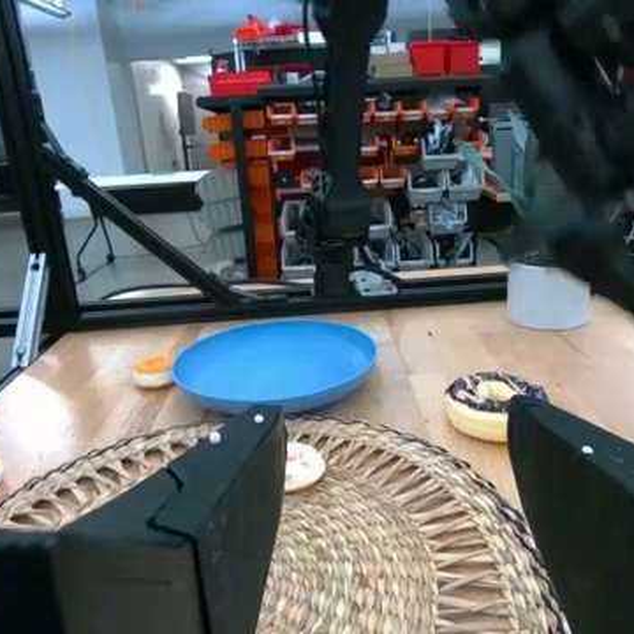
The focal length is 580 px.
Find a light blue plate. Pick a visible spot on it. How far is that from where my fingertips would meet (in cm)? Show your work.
Where the fingertips would meet: pixel (404, 424), depth ≈ 10.9 cm
Light blue plate: pixel (289, 363), depth ≈ 59.4 cm
Ahead = object depth - fingertip depth = 59.4 - 10.9 = 48.5 cm
Right of the fingertips ≈ -7.1 cm
Down from the fingertips ≈ 2.0 cm
Straight-line distance = sqrt(ahead^2 + right^2 + down^2) = sqrt(48.5^2 + (-7.1)^2 + 2.0^2) = 49.1 cm
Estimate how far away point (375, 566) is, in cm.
31.6
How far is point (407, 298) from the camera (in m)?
0.775
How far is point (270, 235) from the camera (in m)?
2.554
